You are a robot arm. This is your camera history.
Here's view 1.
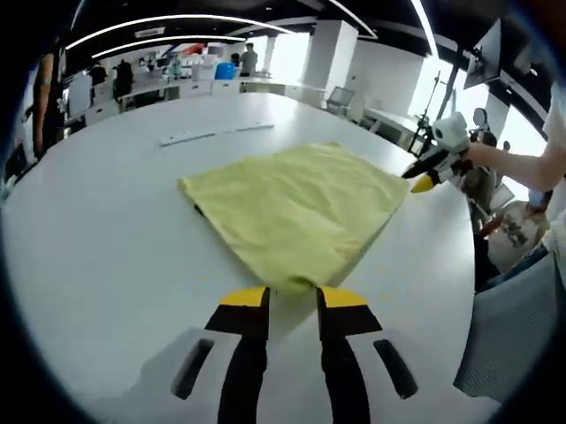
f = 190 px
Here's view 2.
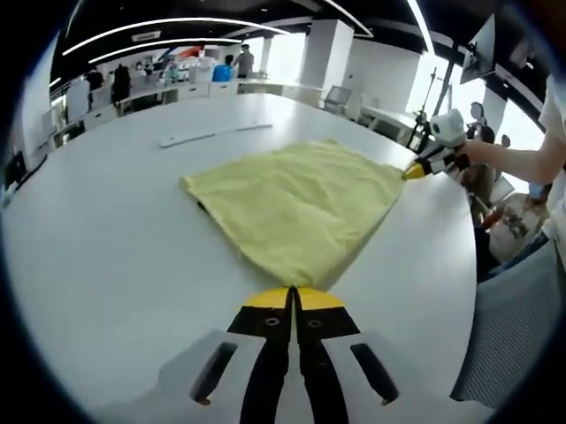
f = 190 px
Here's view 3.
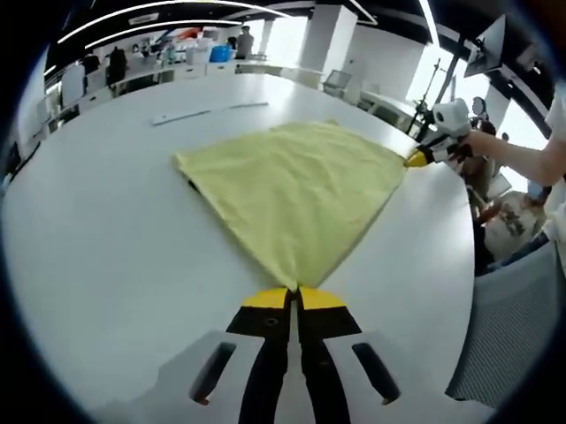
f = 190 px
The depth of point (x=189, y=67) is 57.0 inches.
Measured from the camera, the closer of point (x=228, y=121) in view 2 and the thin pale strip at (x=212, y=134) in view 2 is the thin pale strip at (x=212, y=134) in view 2.
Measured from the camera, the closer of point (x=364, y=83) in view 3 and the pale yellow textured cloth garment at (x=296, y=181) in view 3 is the pale yellow textured cloth garment at (x=296, y=181) in view 3.
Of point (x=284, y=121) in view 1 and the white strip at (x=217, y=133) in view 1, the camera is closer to the white strip at (x=217, y=133) in view 1.
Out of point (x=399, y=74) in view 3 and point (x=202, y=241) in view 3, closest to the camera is point (x=202, y=241) in view 3.
